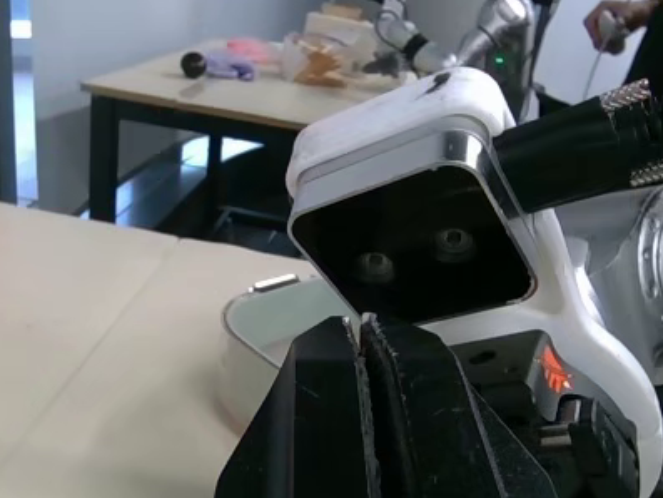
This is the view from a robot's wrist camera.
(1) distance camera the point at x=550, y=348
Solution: 14.0 cm.
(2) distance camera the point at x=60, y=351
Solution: 47.3 cm.
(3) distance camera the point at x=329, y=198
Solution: 12.8 cm.
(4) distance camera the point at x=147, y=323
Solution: 53.2 cm.
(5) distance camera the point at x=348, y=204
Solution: 12.8 cm.
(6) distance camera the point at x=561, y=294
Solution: 14.2 cm.
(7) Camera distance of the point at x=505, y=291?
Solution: 14.0 cm.
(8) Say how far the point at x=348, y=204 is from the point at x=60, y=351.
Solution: 41.0 cm.
